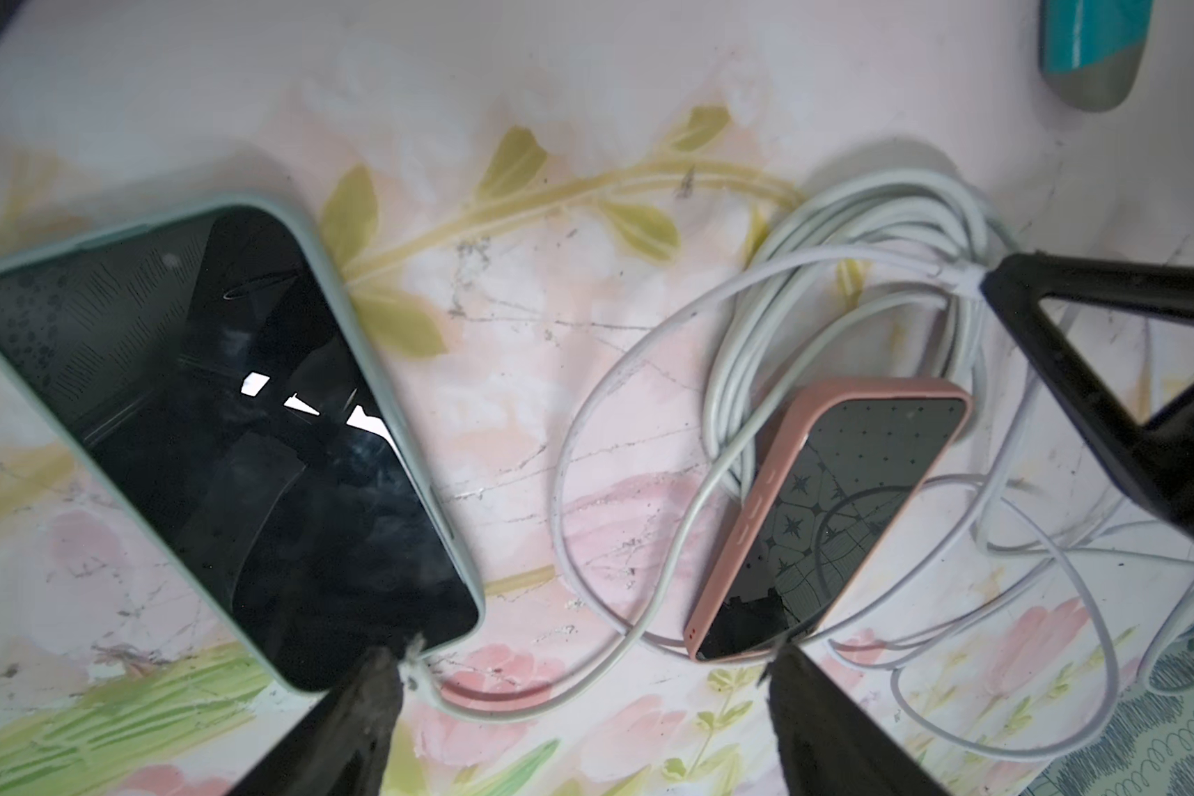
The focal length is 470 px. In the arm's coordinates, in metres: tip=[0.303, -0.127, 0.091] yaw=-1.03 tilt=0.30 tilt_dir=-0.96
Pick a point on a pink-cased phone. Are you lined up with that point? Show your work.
Pink-cased phone: at (933, 393)
Where the gripper would land: (516, 458)
Offset right in the image ≈ 0.139 m
Offset up in the image ≈ 0.020 m
Image right, in the arm's axes = (cos(yaw), sin(yaw)) = (cos(-1.03), sin(-1.03)) = (0.515, -0.857)
Image up, in the arm's axes = (-sin(yaw), cos(yaw)) = (0.857, 0.515)
Move = offset right * image right + offset up * image up = 0.139 * (0.515, -0.857) + 0.020 * (0.857, 0.515) = (0.089, -0.109) m
New position = tip + move = (0.303, -0.127) + (0.089, -0.109) = (0.392, -0.236) m
Distance to move = sqrt(0.089^2 + (-0.109)^2) = 0.141 m
Lined up (within 0.02 m)? 0.141 >= 0.02, so no
